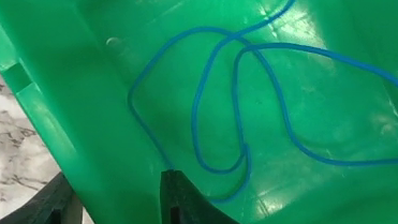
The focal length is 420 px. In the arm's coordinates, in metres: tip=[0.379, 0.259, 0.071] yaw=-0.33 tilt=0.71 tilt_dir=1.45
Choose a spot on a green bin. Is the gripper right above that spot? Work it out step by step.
Green bin: at (29, 15)
Spot straight below the gripper: (122, 180)
Gap right in the picture ≈ -0.027 m
Gap up in the picture ≈ 0.056 m
Picture right, in the arm's axes = (cos(yaw), sin(yaw)) = (cos(-0.33), sin(-0.33)) = (0.946, -0.324)
Picture up, in the arm's axes = (-sin(yaw), cos(yaw)) = (0.324, 0.946)
Move = gap right × picture right + gap up × picture up = -0.027 × (0.946, -0.324) + 0.056 × (0.324, 0.946) = (-0.007, 0.062) m
Target = tip + move = (0.379, 0.259) + (-0.007, 0.062) = (0.372, 0.321) m
Distance to move = √((-0.007)² + 0.062²) = 0.062 m
Lined up (within 0.02 m)? 0.062 ≥ 0.02, so no
